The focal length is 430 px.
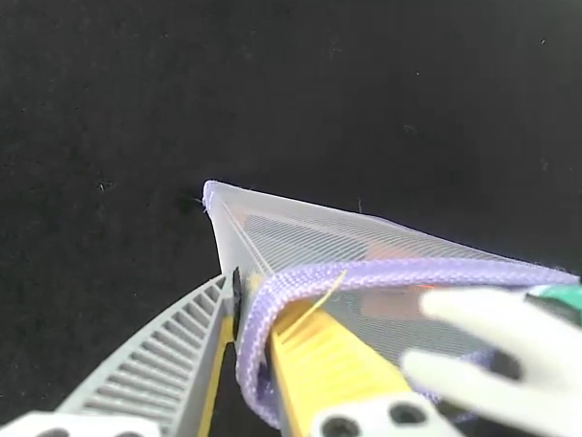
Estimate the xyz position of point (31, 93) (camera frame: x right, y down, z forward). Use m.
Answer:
(-0.153, -0.073, 0.253)

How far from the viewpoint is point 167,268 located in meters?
0.270

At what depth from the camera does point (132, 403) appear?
0.081 m

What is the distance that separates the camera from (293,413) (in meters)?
0.082

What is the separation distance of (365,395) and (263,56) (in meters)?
0.245

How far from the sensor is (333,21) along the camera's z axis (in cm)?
29.4

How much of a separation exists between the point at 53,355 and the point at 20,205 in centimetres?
9.0

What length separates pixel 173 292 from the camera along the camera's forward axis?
27.1cm

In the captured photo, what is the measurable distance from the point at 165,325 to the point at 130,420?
0.036 meters

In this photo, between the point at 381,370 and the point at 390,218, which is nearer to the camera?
the point at 381,370

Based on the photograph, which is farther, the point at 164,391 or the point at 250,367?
the point at 250,367

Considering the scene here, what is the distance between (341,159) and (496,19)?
0.161m

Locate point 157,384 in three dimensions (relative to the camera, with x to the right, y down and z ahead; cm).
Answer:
(-2.6, 3.3, 8.6)

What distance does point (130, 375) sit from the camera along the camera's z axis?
0.287 ft

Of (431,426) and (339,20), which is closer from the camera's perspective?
(431,426)

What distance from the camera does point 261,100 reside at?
283 millimetres

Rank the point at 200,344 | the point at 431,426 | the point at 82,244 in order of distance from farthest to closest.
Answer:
the point at 82,244
the point at 200,344
the point at 431,426

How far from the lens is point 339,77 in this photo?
0.295m

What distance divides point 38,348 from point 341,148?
0.224m

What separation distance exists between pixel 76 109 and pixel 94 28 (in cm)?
5.1

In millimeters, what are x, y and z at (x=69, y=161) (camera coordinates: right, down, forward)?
(-132, -34, 257)

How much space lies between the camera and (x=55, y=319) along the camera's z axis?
25.6 centimetres

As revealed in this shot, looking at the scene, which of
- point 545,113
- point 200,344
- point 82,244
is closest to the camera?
point 200,344
